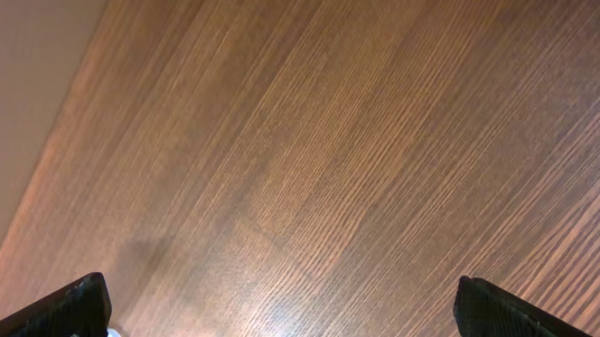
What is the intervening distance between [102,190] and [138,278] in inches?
4.35

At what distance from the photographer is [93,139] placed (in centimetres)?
42.5

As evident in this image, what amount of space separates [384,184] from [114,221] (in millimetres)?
304

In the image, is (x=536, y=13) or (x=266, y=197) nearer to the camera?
(x=536, y=13)

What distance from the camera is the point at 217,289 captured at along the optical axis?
354mm

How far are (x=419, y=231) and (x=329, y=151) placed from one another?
0.320 ft

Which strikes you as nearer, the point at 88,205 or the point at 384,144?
the point at 384,144

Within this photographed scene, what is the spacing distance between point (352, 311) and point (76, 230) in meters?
0.340

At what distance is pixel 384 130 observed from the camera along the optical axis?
301mm

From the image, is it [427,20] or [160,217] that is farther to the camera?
[160,217]

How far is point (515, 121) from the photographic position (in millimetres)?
267

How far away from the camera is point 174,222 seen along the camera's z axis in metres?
0.377

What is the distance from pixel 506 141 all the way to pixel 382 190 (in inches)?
3.85

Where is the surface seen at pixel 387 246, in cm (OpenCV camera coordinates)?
(7.1, 6.3, 29.7)

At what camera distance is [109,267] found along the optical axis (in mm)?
408

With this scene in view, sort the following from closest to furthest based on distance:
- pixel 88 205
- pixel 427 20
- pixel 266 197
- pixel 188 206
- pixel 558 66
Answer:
1. pixel 558 66
2. pixel 427 20
3. pixel 266 197
4. pixel 188 206
5. pixel 88 205

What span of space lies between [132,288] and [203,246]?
0.348 ft

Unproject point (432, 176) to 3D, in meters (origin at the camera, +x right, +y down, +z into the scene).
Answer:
(0.104, 0.006, 0.286)

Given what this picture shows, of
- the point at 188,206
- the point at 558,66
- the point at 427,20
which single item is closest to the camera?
the point at 558,66

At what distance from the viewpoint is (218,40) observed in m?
0.365

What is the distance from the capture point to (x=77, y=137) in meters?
0.436

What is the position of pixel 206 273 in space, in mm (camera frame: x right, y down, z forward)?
(-93, 104, 360)

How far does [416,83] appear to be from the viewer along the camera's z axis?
11.53 inches
